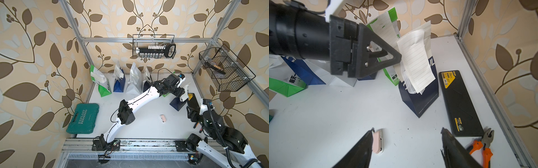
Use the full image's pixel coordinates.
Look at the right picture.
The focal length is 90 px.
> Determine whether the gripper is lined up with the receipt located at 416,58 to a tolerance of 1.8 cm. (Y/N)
N
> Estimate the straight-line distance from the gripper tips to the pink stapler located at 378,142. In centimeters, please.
27 cm
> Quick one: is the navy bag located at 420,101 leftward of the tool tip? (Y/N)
N
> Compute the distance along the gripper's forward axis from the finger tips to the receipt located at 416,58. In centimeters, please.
17 cm
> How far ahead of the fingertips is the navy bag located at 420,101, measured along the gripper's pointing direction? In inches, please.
8 in
